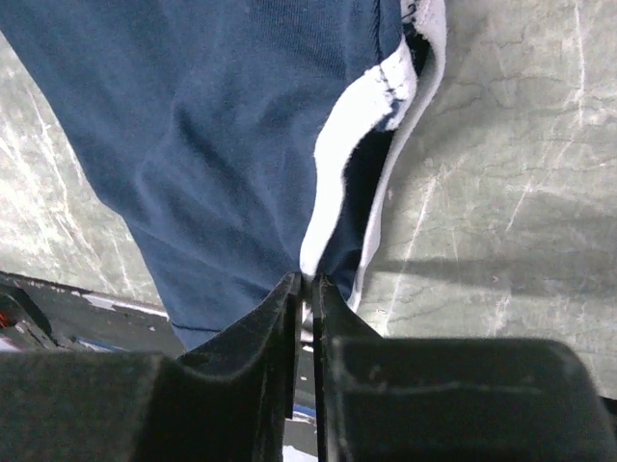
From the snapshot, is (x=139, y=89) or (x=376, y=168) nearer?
(x=376, y=168)

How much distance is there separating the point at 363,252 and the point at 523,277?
50 millimetres

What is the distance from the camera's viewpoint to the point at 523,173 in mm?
105

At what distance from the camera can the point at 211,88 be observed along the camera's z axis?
124 millimetres

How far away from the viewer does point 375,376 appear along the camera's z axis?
0.033 metres

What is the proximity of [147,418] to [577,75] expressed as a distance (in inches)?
3.99

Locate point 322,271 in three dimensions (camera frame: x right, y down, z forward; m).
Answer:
(0.005, 0.014, 0.144)

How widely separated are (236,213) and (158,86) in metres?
0.049

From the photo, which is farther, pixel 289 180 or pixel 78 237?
pixel 78 237

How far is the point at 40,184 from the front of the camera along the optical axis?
0.775 ft

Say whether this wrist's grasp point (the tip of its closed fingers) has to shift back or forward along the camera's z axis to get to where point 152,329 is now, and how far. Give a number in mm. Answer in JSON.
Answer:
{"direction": "forward", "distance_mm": 136}

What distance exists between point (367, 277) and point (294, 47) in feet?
0.283

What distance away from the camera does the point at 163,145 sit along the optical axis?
0.147 meters

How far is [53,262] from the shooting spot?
299mm

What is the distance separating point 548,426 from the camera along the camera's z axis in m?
0.030

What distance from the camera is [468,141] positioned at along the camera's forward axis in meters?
0.107

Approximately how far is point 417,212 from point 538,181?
35 millimetres

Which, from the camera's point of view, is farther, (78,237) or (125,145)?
(78,237)

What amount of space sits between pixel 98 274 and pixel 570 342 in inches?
10.35

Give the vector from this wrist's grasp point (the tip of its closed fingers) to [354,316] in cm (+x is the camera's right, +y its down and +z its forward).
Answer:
(1.1, 0.3, -4.9)

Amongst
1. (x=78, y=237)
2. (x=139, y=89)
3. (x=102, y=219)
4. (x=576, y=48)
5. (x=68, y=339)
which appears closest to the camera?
(x=576, y=48)

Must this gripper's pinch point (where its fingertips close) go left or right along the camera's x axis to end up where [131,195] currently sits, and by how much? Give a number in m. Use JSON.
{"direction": "left", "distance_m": 0.068}

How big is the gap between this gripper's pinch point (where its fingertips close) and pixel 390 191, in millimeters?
45

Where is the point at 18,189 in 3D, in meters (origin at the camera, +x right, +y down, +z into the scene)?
(-0.172, -0.025, 0.253)

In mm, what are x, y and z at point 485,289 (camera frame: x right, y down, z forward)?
(58, 19, 134)

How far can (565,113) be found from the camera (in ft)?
0.303

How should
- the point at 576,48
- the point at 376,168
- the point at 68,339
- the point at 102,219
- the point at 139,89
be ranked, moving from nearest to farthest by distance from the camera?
the point at 576,48
the point at 376,168
the point at 139,89
the point at 102,219
the point at 68,339
